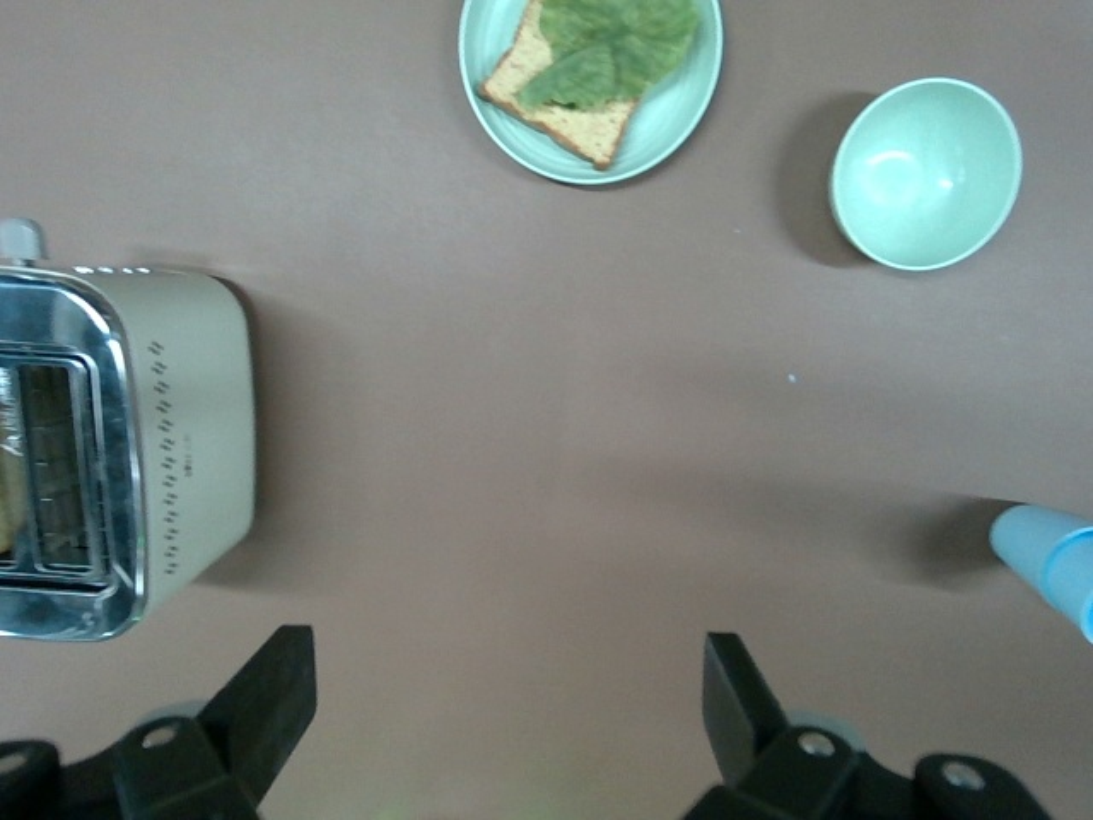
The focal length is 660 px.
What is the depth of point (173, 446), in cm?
45.8
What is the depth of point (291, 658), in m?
0.14
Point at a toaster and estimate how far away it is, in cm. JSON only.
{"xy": [127, 385], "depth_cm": 41.5}
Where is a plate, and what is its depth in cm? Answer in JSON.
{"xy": [670, 111], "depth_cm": 52.2}
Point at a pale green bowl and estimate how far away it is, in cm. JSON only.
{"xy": [928, 161], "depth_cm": 51.7}
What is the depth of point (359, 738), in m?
0.66
